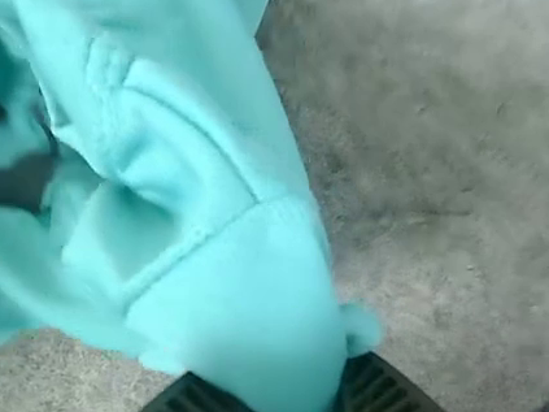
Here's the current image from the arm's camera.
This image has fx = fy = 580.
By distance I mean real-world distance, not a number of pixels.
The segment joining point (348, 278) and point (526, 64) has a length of 12 centimetres.
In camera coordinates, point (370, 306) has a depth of 26 centimetres.
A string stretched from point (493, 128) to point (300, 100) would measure 8 centimetres.
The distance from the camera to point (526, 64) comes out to 25 centimetres.
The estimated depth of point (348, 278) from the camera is 26 centimetres.
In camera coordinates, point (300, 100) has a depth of 25 centimetres.
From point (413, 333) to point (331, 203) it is 7 centimetres.
